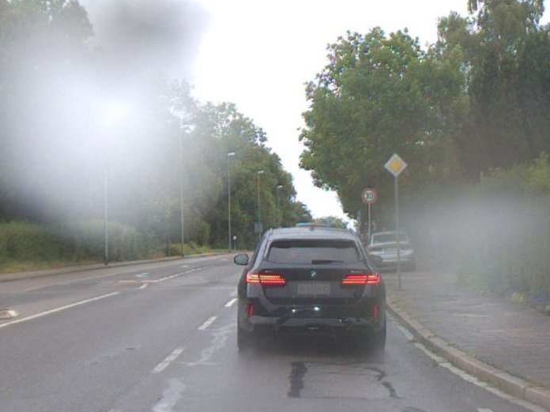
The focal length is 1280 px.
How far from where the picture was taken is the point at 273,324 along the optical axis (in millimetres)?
14976

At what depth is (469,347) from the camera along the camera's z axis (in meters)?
15.2

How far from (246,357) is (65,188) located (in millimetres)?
52032

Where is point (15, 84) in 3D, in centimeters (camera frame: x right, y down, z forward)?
(-1301, -580, 6461)

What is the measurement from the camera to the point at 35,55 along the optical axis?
2578 inches

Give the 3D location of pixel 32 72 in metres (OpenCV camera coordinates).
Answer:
(-12.09, -6.39, 64.32)

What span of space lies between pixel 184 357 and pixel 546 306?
7801mm

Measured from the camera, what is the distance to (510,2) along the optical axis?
78.4 meters

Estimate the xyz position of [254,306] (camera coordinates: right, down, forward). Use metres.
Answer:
(-0.23, 1.13, 15.05)

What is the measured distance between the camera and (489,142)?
57.1m

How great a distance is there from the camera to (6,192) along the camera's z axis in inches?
2715

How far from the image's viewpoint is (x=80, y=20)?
69850mm

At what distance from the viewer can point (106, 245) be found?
78988 mm

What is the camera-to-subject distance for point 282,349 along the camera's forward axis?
49.2ft
